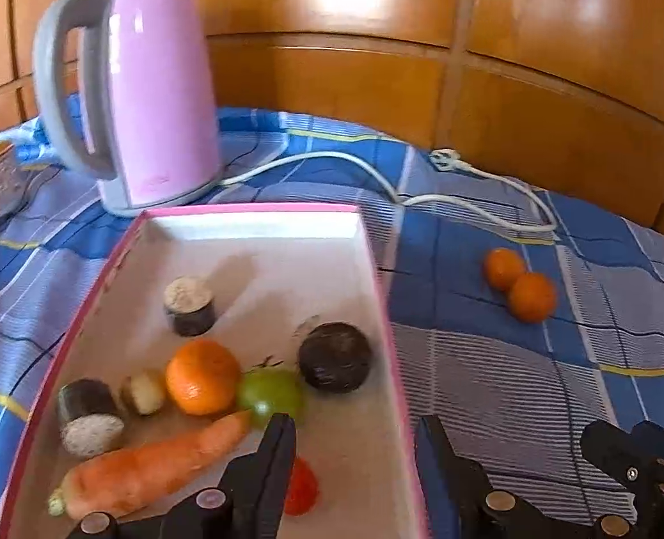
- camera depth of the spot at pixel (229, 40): 46.4 cm.
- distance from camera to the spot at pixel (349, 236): 32.4 cm.
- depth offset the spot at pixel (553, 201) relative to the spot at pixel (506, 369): 22.3 cm.
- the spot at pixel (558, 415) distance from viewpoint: 20.4 cm.
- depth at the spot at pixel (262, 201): 36.4 cm.
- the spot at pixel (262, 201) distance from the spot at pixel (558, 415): 30.4 cm.
